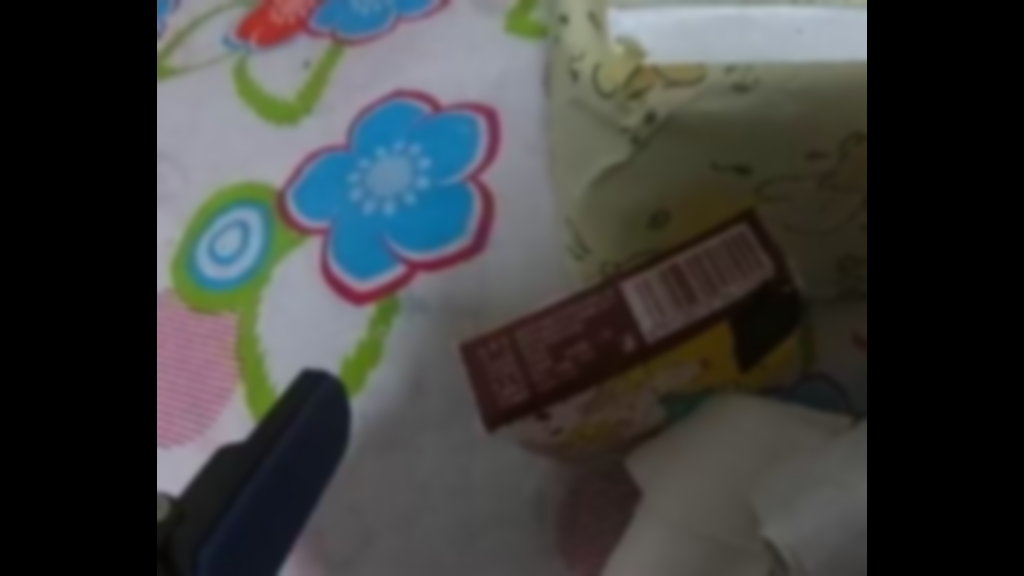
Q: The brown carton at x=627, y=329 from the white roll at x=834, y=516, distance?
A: about 6.0 cm
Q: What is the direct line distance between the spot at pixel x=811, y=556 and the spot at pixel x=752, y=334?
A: about 5.1 cm
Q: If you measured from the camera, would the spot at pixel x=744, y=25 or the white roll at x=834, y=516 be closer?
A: the white roll at x=834, y=516
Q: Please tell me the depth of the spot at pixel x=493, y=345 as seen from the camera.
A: about 13.7 cm
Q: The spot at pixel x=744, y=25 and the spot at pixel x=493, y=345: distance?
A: about 18.8 cm
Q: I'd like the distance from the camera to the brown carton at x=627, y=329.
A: about 12.9 cm
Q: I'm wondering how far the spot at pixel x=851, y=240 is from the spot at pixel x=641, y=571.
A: about 9.6 cm
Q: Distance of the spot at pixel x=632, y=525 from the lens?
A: about 14.1 cm
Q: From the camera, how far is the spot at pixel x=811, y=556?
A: about 11.2 cm
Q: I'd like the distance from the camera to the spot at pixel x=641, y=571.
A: about 13.3 cm
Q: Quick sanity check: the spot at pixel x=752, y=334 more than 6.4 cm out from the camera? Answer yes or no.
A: yes
